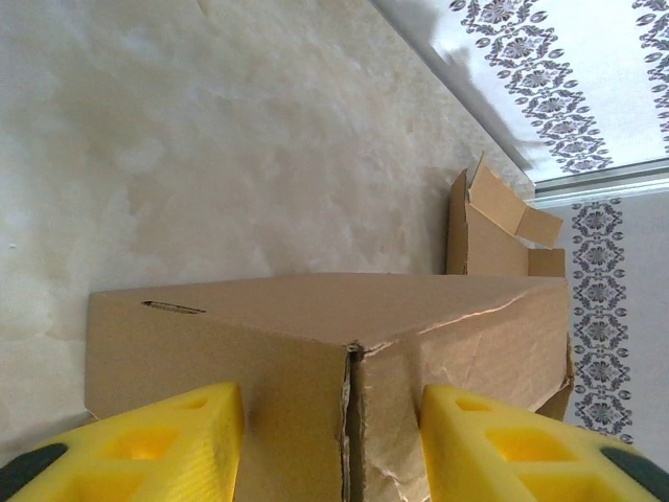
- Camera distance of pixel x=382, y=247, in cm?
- Somewhere near 34.6 centimeters.
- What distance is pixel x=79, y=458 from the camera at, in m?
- I'd say 0.061 meters.
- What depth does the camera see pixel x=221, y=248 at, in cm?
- About 23.3 centimeters.
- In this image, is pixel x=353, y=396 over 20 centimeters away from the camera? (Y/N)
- N
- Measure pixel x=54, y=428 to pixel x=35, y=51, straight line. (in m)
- Just about 0.159 meters.
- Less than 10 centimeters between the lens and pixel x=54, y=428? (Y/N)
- N
